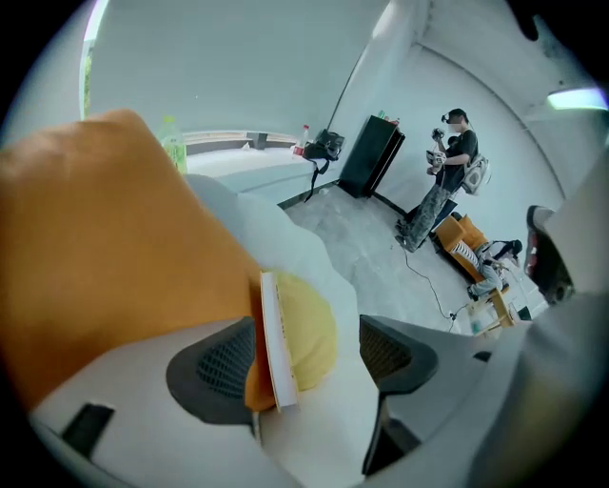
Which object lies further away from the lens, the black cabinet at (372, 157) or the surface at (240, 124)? The black cabinet at (372, 157).
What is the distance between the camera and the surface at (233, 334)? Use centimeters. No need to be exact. 6 cm.
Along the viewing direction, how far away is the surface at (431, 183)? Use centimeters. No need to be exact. 173 cm.
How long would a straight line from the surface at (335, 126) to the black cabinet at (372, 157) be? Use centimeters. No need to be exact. 60 cm.
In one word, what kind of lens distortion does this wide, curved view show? Fisheye
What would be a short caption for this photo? Gripper's view of a pale-walled room
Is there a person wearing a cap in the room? Yes, a person in a dark cap is standing in the room.
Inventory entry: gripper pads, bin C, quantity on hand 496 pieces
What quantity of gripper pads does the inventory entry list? 496 pieces
